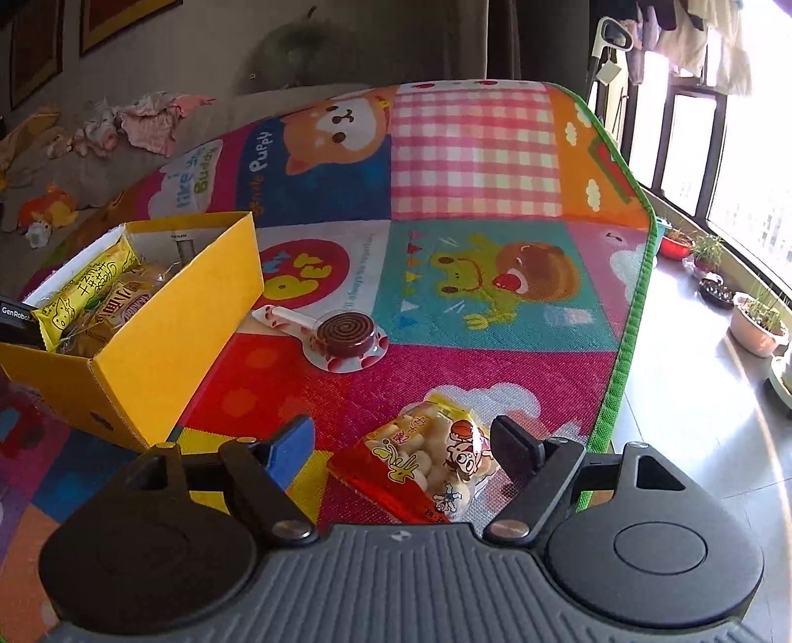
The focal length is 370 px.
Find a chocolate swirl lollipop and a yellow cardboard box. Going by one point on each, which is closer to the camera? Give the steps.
Chocolate swirl lollipop: at (347, 333), depth ≈ 25.2 cm
Yellow cardboard box: at (127, 396), depth ≈ 15.4 cm
Compare the depths: 15.4 < 25.2
Closer to the camera: yellow cardboard box
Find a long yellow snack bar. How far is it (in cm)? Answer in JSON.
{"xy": [83, 291], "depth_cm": 20.2}
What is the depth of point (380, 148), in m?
0.395
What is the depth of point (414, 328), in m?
0.279
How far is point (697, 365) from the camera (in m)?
0.994
